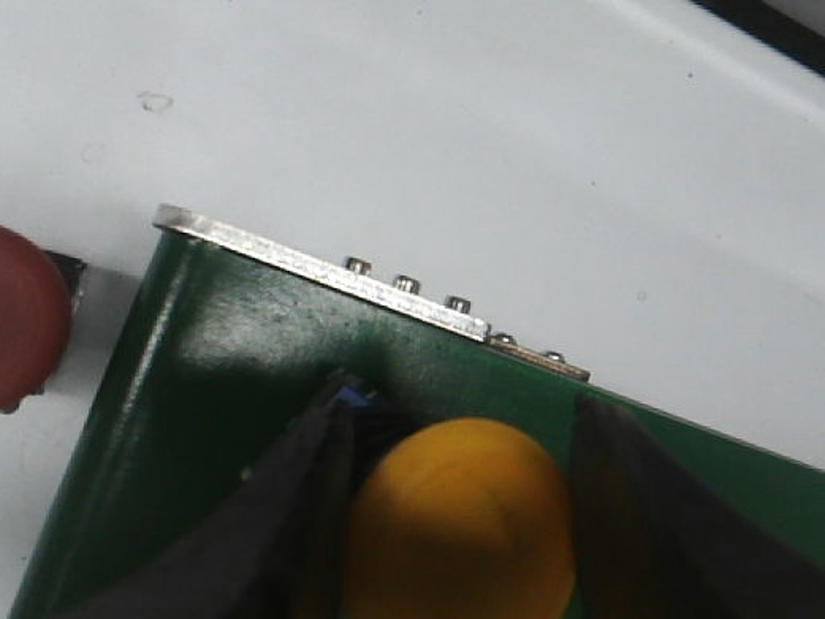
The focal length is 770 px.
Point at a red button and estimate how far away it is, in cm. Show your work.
Position in the image: (8, 292)
Edge pixels: (11, 231), (11, 406)
Span in pixels = 406 - 231 = 175 px
True span: about 3.4 cm
Distance from the camera = focal length * true span / span in pixels = 770 * 3.4 / 175 = 15.0 cm
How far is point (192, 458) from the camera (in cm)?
17.0
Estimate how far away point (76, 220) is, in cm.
22.5
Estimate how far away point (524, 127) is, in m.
0.280
